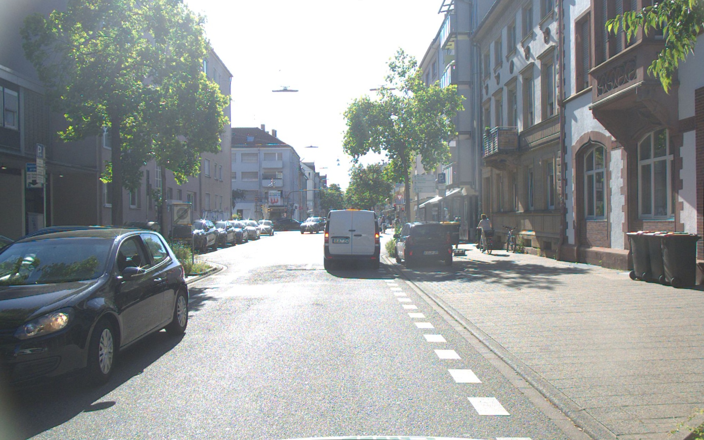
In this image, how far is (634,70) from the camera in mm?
13922

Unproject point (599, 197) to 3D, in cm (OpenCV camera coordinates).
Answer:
(764, -57, 1874)

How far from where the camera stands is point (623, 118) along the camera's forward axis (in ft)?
51.6

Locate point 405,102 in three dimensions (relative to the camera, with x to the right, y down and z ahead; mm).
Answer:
(2086, -4724, 25674)

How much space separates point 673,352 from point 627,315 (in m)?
2.54

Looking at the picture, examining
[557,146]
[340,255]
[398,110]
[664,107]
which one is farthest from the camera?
[398,110]

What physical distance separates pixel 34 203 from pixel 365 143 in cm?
1583

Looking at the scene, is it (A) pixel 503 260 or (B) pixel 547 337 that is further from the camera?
(A) pixel 503 260

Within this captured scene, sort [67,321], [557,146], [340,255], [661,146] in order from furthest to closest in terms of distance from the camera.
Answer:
[557,146]
[340,255]
[661,146]
[67,321]

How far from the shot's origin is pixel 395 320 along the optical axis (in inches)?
371

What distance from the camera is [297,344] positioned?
24.4 ft

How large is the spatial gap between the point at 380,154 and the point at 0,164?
16.0 meters

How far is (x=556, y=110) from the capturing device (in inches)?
832

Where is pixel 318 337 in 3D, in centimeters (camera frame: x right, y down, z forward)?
(-54, 155, 797)

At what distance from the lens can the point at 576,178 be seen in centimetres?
1933

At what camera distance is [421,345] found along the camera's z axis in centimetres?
736

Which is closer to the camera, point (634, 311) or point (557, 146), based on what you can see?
point (634, 311)

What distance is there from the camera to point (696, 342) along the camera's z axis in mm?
7178

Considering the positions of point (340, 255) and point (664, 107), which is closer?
point (664, 107)

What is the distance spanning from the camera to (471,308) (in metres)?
10.5

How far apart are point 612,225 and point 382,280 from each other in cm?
677

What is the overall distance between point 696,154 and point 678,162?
2.17 ft

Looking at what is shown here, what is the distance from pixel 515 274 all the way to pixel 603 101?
4871 mm
